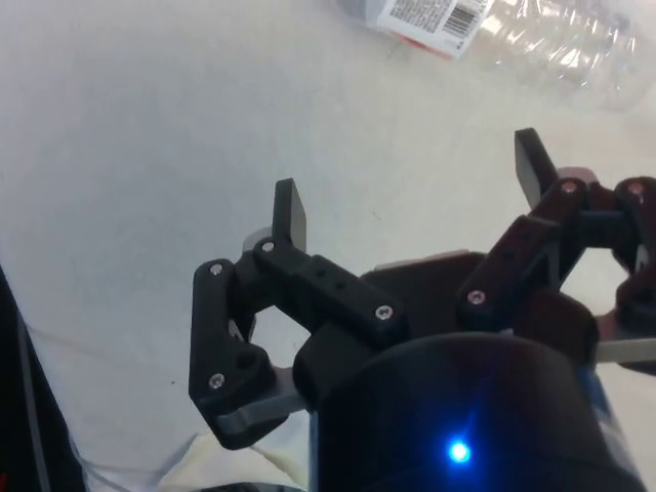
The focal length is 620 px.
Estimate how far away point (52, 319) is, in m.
0.546
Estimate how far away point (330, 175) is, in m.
0.448
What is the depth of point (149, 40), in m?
0.382
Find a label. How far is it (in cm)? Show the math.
Location: (443, 26)
Endpoints: (382, 29), (478, 29)
Span in pixels = 478 - 382 = 96 px
Physical span ≈ 4.8 cm
Distance = focal length × physical span / span in pixels = 620 × 4.8 / 96 = 31.0 cm
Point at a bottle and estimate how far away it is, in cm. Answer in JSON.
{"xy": [581, 51], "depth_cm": 38.6}
